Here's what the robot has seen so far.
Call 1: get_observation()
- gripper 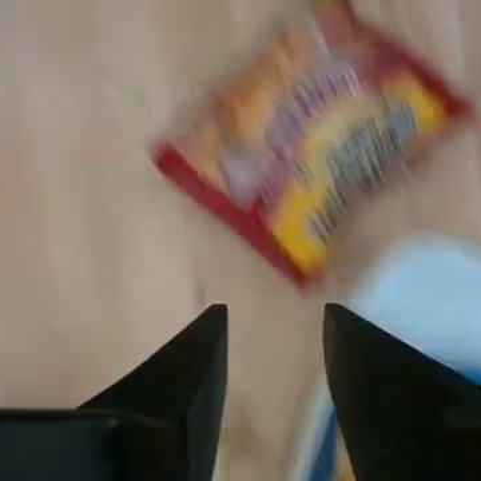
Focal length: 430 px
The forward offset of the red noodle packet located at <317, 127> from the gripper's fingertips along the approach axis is 15.3 cm.
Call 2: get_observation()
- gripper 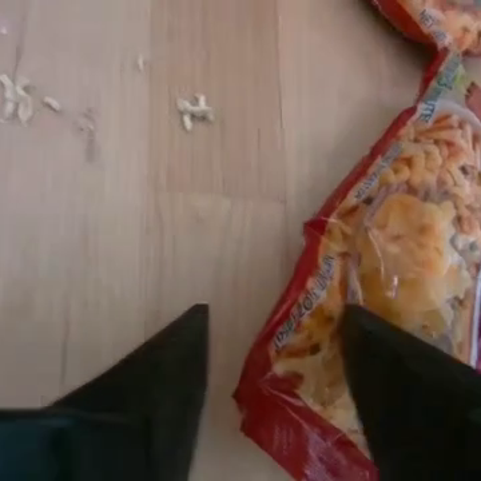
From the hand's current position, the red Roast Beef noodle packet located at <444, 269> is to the right.
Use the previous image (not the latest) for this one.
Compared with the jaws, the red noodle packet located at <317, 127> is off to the right.
